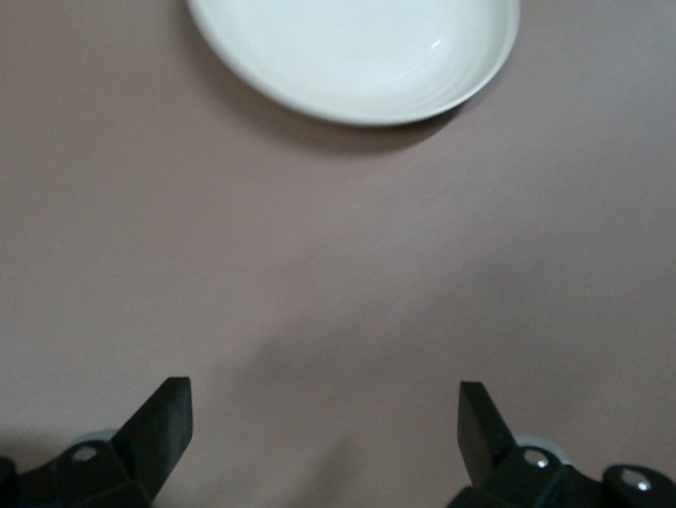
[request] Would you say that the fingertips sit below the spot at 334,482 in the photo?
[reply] no
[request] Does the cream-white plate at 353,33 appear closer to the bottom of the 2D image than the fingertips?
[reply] no
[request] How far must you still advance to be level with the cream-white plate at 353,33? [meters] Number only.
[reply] 0.14
